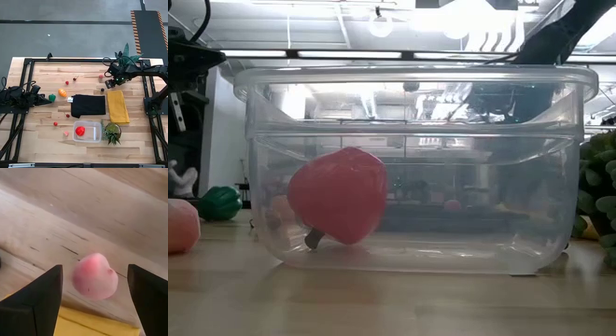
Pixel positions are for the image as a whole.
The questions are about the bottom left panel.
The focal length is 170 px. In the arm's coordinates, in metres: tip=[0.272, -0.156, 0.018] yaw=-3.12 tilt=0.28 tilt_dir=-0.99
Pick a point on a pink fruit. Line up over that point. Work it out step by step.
Pink fruit: pixel (94, 276)
Where the gripper would land: (98, 266)
Offset right in the picture: about -0.003 m
Offset up in the picture: about -0.007 m
Picture right, in the arm's axes = (cos(yaw), sin(yaw)) = (cos(-3.12), sin(-3.12)) = (-1.000, -0.022)
Picture up, in the arm's axes = (-sin(yaw), cos(yaw)) = (0.022, -1.000)
Move = offset right * picture right + offset up * picture up = -0.003 * (-1.000, -0.022) + (-0.007) * (0.022, -1.000) = (0.003, 0.007) m
Goal = tip + move = (0.272, -0.156) + (0.003, 0.007) = (0.275, -0.149) m
Distance to move = sqrt(0.003^2 + 0.007^2) = 0.008 m
Lined up already (within 0.02 m)? 0.008 < 0.02, so yes
